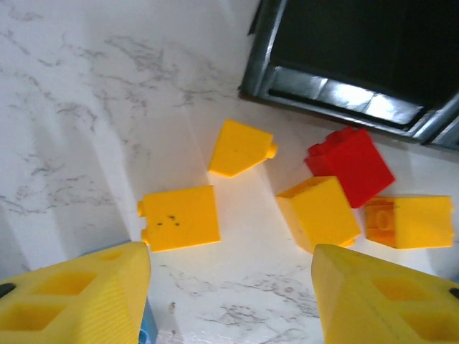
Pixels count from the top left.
how much do we shift the wrist sideways to center the fingers on the yellow brick at x=182, y=220
A: right: 2.7cm
B: left: 2.7cm

B

With depth held fixed, what translation aligns the gripper with the yellow lego at x=244, y=146? Give it in centimeters.

Right: 0.7cm; up: 0.6cm

how far ahead of the gripper tips is the yellow lego at x=244, y=146 along its axis
A: 2.0cm
B: 3.9cm
C: 7.7cm
D: 15.1cm

C

